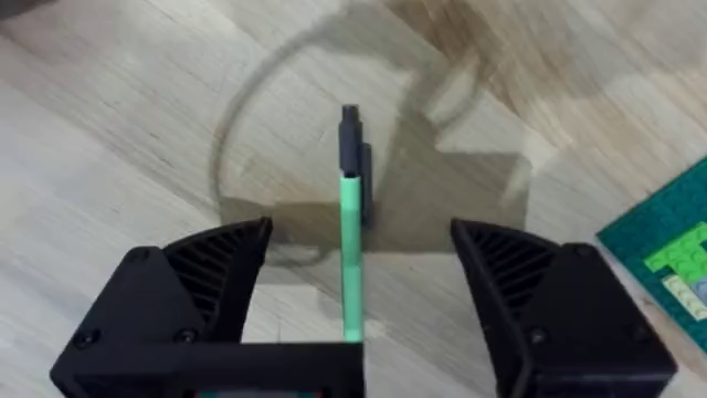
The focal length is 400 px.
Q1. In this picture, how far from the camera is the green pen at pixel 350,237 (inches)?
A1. approx. 8.1 inches

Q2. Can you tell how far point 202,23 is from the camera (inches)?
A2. approx. 7.1 inches

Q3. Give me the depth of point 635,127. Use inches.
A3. approx. 7.2 inches

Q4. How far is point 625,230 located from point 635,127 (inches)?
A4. approx. 2.0 inches

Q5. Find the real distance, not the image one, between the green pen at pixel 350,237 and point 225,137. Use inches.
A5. approx. 3.1 inches

